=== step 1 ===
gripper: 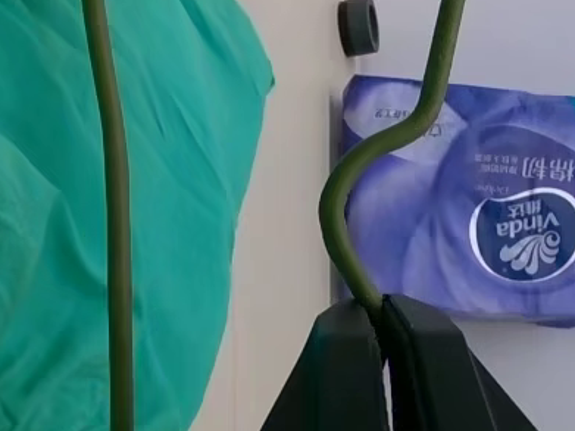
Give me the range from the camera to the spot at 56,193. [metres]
About 0.164 meters.
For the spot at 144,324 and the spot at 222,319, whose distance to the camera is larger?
The spot at 222,319.
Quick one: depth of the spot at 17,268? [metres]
About 0.145 meters.
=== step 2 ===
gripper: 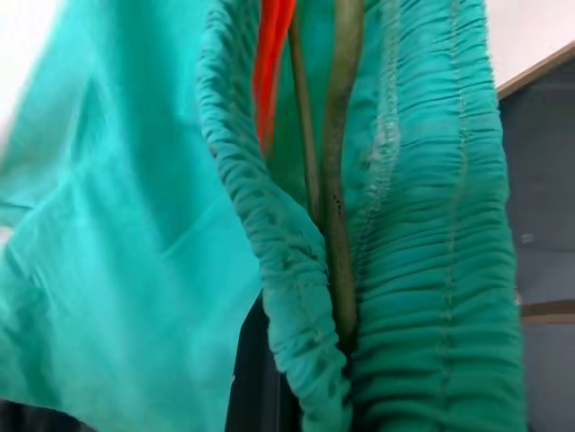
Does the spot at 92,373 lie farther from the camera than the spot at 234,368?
Yep.
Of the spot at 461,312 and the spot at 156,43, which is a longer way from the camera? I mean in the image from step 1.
The spot at 461,312.
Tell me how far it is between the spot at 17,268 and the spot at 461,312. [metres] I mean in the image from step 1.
About 0.434 meters.
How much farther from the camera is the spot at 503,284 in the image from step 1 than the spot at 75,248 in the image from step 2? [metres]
0.304 meters.
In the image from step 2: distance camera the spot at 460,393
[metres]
About 0.078 meters.
